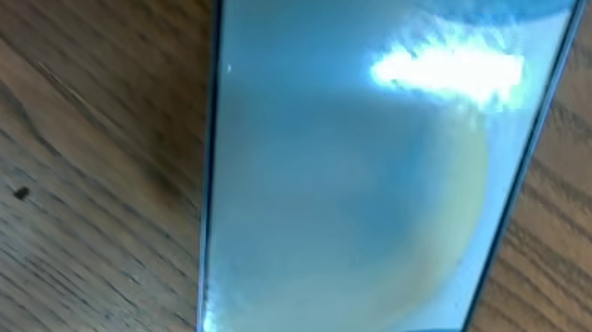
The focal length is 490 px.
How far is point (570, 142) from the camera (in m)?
0.122
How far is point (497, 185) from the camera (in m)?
0.117
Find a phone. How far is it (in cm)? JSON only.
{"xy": [389, 63], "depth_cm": 10.3}
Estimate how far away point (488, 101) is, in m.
0.108
